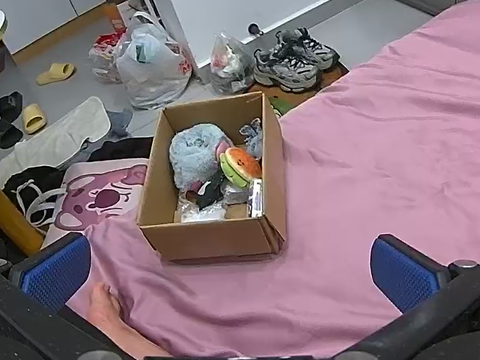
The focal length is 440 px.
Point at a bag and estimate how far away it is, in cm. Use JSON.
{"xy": [153, 66], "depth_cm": 149.1}
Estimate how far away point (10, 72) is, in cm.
236.2
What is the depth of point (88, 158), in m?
1.483
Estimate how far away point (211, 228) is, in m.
0.468
